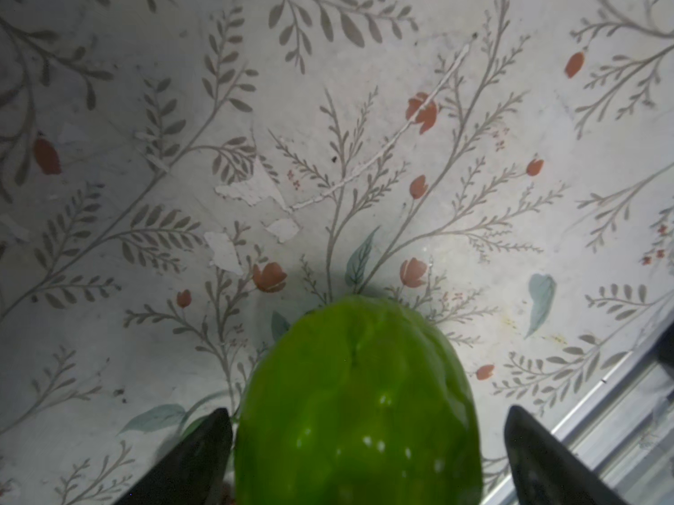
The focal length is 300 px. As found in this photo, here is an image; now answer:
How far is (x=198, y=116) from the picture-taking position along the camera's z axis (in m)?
0.108

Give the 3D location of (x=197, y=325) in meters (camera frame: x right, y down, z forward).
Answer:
(-0.054, 0.026, 0.124)

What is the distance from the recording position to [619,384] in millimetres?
137

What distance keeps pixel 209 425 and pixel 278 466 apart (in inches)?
1.08

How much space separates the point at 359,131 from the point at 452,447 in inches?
3.75

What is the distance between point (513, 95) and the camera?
0.350ft

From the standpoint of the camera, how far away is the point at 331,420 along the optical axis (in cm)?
7.0

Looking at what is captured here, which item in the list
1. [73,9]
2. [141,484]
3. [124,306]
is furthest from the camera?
[124,306]

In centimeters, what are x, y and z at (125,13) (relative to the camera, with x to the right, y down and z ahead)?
(-6.5, -7.0, 10.1)

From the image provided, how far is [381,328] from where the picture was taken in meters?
0.087

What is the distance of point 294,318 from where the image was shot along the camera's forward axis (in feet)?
0.408

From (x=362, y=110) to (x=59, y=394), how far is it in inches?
6.06

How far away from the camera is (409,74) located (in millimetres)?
105

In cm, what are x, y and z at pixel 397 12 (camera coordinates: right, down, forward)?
(2.1, -7.6, 10.1)

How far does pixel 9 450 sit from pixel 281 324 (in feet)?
0.382

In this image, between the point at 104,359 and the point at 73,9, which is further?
the point at 104,359

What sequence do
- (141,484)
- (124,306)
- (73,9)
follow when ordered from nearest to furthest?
(141,484)
(73,9)
(124,306)

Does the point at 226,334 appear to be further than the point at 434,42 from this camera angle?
Yes

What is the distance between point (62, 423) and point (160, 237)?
83mm

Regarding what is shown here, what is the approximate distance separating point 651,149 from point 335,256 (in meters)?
0.136

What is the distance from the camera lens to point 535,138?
0.361ft

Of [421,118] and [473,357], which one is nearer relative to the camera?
[421,118]

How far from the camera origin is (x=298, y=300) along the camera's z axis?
123 millimetres
